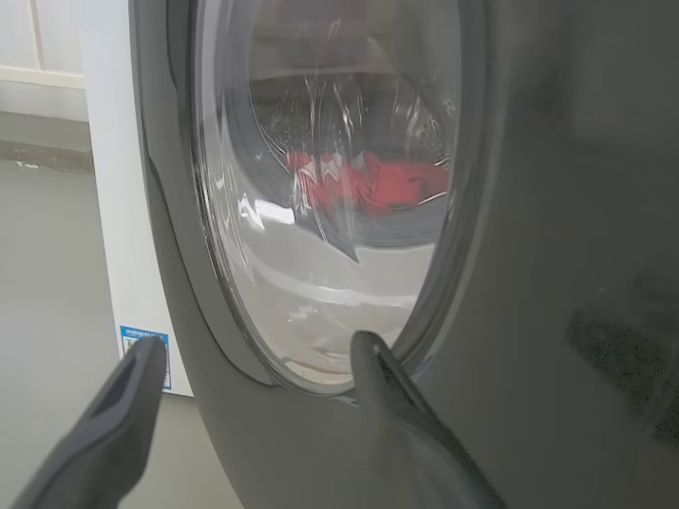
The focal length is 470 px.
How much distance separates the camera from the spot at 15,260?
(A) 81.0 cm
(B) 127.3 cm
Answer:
(A)
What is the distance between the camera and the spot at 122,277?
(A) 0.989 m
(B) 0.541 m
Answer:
(B)
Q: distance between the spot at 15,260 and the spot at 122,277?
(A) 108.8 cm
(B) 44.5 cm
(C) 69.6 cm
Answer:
(B)
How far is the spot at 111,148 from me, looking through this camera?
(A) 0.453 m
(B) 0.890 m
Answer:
(A)
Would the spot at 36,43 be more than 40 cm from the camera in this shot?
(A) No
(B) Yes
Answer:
(B)
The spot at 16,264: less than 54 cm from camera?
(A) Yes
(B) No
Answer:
(B)
